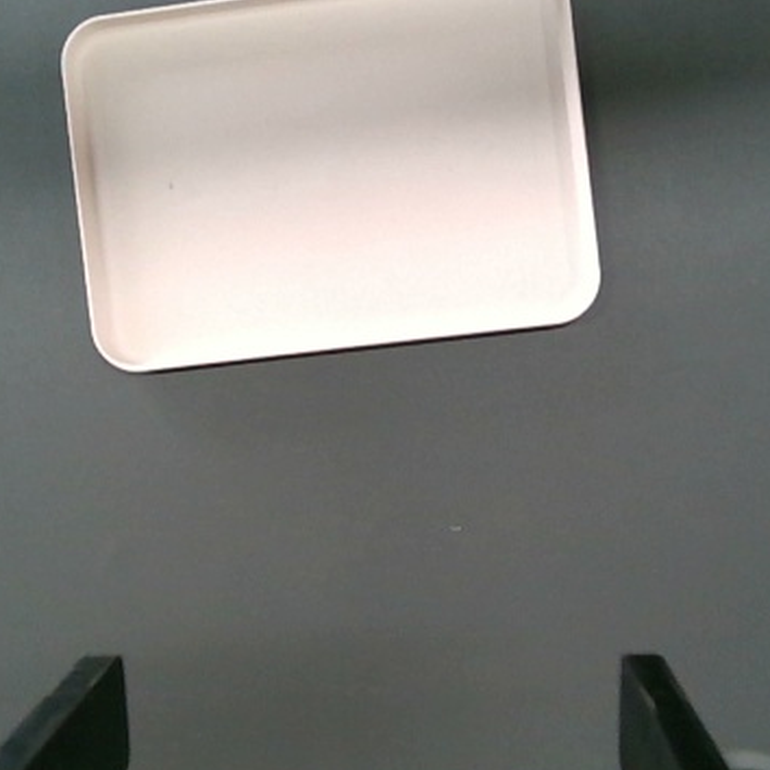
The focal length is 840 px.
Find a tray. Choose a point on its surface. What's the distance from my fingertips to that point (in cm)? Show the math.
Where the fingertips would meet: pixel (364, 669), depth: about 15.5 cm
Tray: pixel (323, 168), depth: about 62.3 cm
Forward = object depth - fingertip depth = 62.3 - 15.5 = 46.8 cm
Right of the fingertips: about -6.0 cm
Down from the fingertips: about -21.2 cm
Straight-line distance = sqrt(forward^2 + right^2 + down^2) = sqrt(46.8^2 + (-6.0)^2 + (-21.2)^2) = 51.7 cm
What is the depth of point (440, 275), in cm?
62.1
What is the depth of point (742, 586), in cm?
61.8
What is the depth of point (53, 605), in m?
0.646
